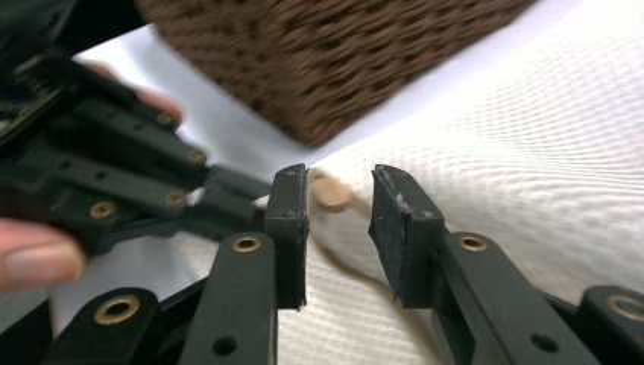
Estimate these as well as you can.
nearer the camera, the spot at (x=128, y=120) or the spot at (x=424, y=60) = the spot at (x=128, y=120)
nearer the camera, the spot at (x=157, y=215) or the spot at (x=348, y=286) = the spot at (x=157, y=215)
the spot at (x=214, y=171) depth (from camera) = 0.132m
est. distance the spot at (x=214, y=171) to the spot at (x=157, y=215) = 0.029m
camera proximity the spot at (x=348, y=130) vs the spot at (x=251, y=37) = the spot at (x=251, y=37)
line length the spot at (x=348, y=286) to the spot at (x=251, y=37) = 0.126m
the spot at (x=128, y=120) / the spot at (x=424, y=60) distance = 0.171m
